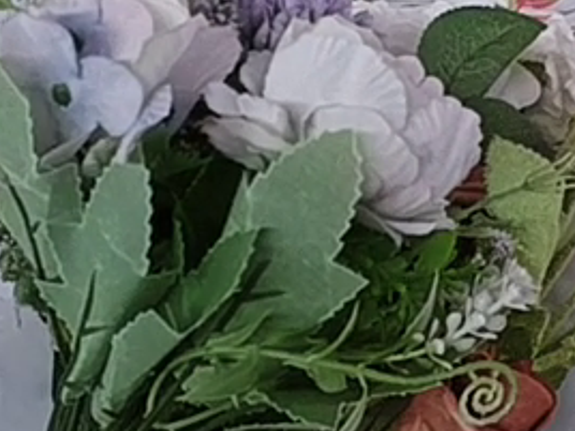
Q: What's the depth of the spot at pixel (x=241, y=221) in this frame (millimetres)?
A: 146 millimetres.
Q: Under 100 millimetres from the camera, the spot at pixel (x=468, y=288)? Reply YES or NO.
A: NO.
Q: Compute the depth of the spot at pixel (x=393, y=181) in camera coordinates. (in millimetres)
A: 144 millimetres.
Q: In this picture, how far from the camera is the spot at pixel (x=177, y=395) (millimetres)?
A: 159 millimetres.
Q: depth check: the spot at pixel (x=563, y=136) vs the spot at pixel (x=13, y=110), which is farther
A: The spot at pixel (x=563, y=136).
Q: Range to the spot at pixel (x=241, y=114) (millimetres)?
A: 141 millimetres.
